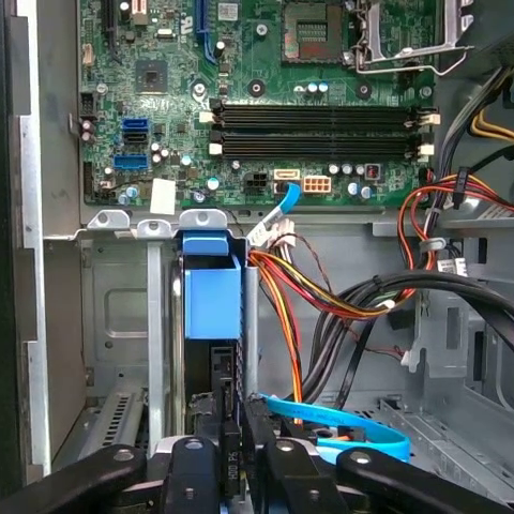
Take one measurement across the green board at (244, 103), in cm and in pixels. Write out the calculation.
Real span ≈ 23.3 cm
Opposite edges: (93, 103), (431, 103)
Apparent span = 431 - 93 = 338 px
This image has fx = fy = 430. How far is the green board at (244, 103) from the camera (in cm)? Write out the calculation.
Distance from the camera = focal length · real span / apparent span = 430 · 23.3 / 338 = 29.6 cm
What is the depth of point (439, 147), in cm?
30.2
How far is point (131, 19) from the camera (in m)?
0.282
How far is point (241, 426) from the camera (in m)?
0.152
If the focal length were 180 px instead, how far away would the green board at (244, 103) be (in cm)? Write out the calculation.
Distance from the camera = focal length · real span / apparent span = 180 · 23.3 / 338 = 12.4 cm
